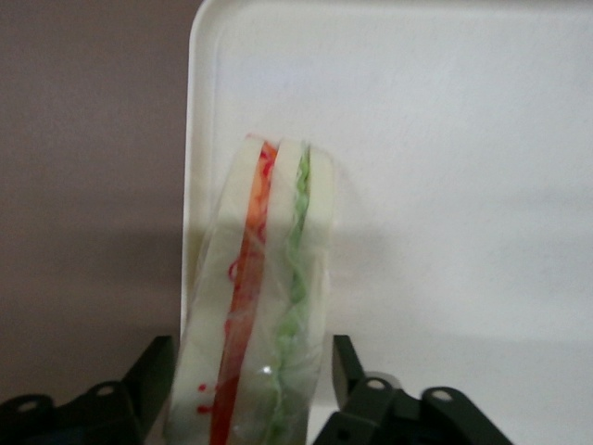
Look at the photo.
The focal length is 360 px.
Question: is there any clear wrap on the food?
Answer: Yes, it's in clear wrap.

Question: How far away does pixel (460, 186) sit from the point where this was shot in m?
Answer: ~0.182 m

Question: How far back from the lens is pixel (398, 249) in m?
Answer: ~0.190 m

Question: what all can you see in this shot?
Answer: A wrapped sandwich, a white tray, a brownish surface and two black gripper fingers.

Question: Relative to the camera, is the tray at (445, 185) nearer than the sandwich at (263, 306)?
Answer: No

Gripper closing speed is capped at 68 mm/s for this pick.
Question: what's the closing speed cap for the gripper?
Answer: The gripper closing speed is capped at 68 mm/s.

Question: Does pixel (260, 331) or pixel (547, 352) sit farther from the camera?
Answer: Pixel (547, 352)

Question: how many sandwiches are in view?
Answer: There is one sandwich in view.

